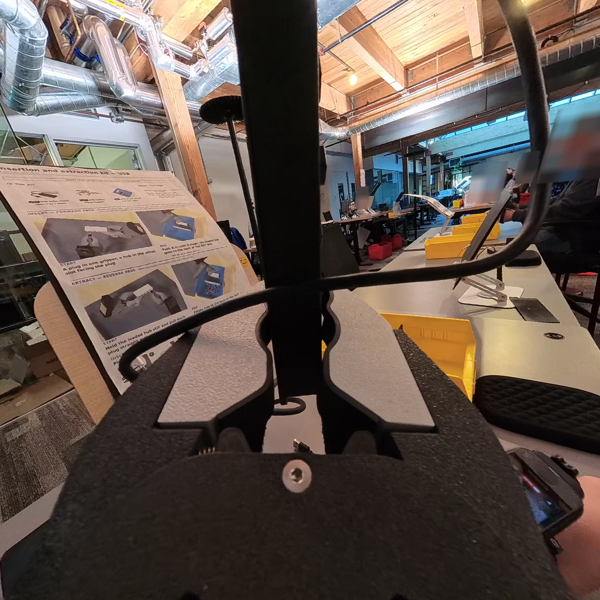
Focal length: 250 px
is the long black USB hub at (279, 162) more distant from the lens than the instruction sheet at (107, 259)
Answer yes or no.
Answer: no
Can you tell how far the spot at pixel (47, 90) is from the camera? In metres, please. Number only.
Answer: 2.458
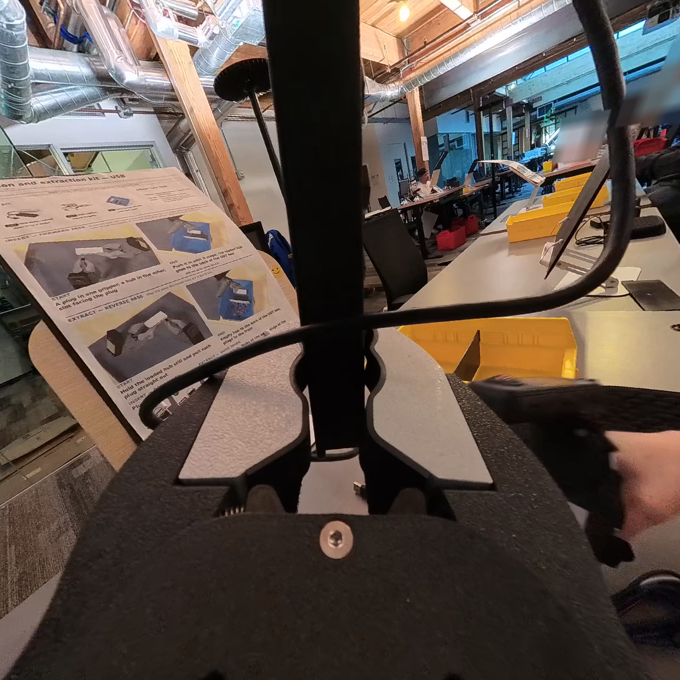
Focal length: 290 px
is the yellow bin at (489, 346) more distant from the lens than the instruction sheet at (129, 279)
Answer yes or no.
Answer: yes
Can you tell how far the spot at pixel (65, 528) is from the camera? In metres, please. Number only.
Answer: 1.501
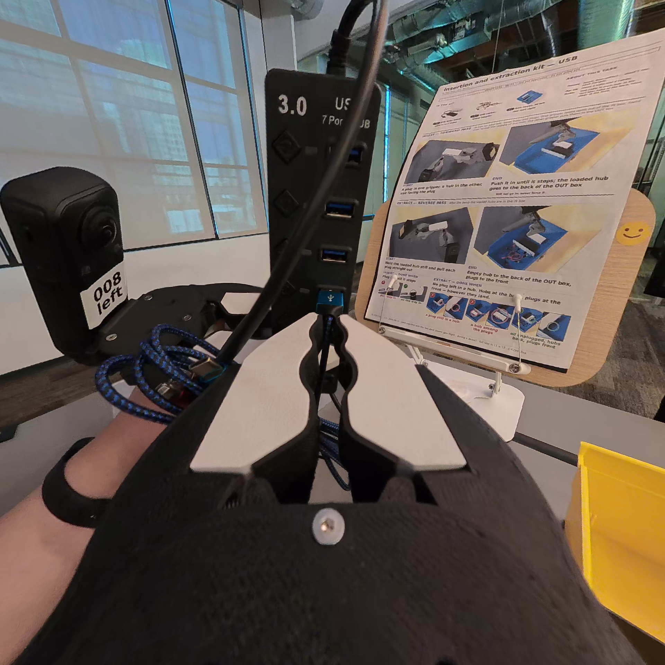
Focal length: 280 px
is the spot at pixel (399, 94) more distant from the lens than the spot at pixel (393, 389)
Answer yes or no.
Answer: yes
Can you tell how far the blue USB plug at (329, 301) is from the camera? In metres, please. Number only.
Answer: 0.148
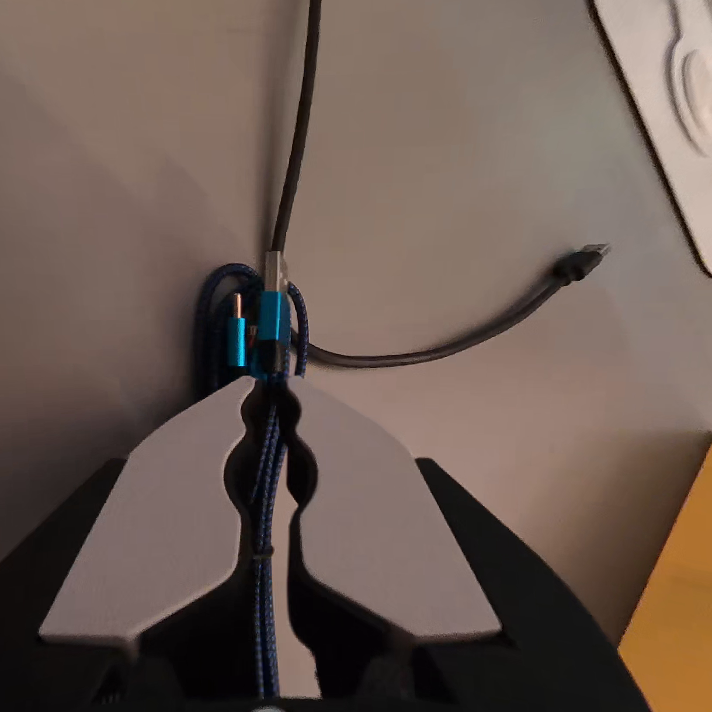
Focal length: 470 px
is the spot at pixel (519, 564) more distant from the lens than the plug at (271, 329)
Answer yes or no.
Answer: no
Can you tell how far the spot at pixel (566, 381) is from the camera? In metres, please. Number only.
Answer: 0.267
